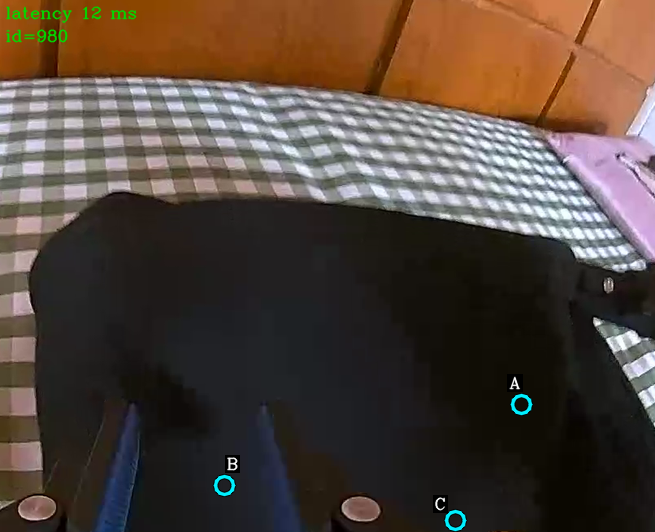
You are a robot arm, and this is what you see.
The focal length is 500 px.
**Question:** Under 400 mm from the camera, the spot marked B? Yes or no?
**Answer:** yes

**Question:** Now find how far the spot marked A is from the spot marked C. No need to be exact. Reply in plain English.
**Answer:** Straight-line distance, the spot marked C to the spot marked A: 80 mm.

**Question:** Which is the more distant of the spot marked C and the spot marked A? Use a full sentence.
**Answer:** Of the spot marked C and the spot marked A, the one with the larger depth is the spot marked A.

